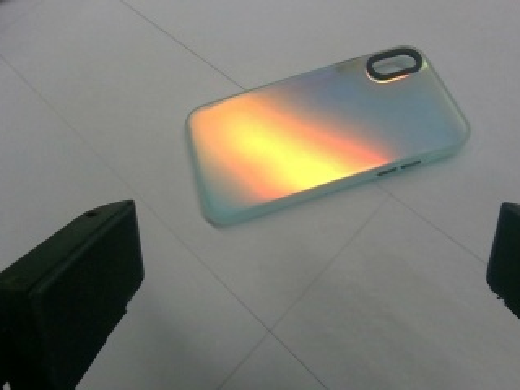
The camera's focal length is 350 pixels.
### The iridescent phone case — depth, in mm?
204 millimeters

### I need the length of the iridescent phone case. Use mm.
154 millimeters

